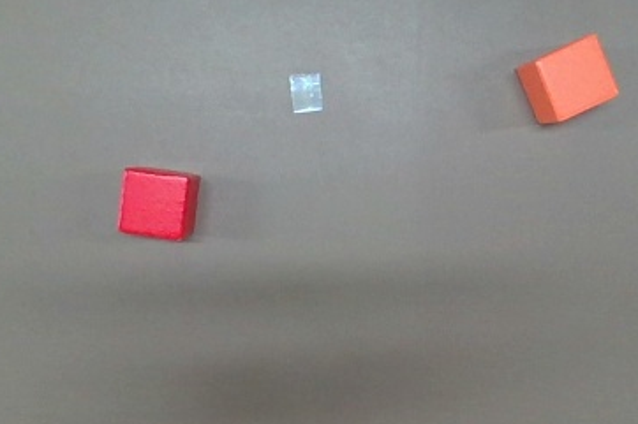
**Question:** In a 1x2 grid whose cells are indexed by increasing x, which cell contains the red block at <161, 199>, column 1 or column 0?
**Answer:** Column 0

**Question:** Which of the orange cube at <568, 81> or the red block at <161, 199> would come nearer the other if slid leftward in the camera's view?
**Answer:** The orange cube

